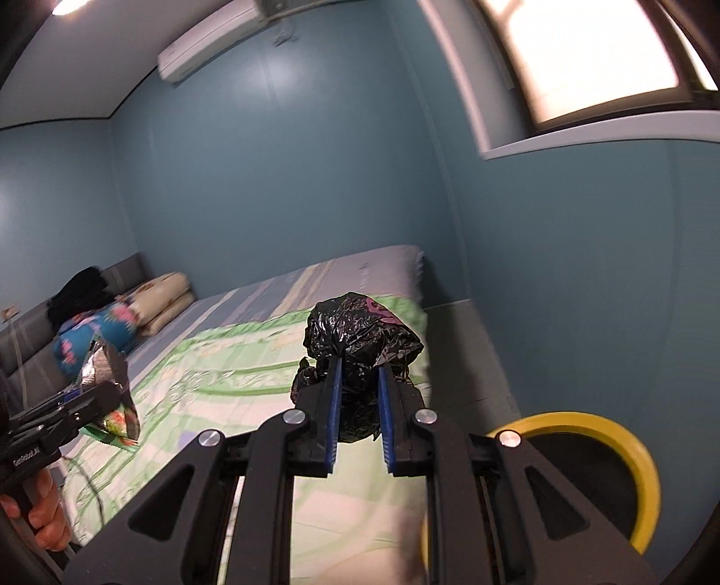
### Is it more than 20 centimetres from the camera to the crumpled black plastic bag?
No

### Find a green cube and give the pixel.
Not visible

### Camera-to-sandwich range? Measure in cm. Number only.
Not in view

